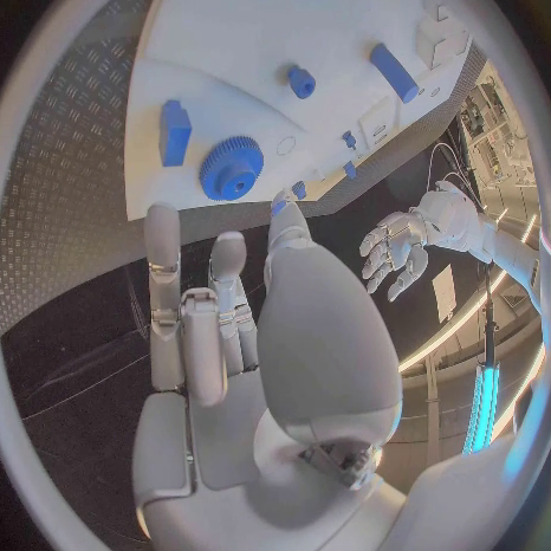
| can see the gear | Yes |
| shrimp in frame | No |
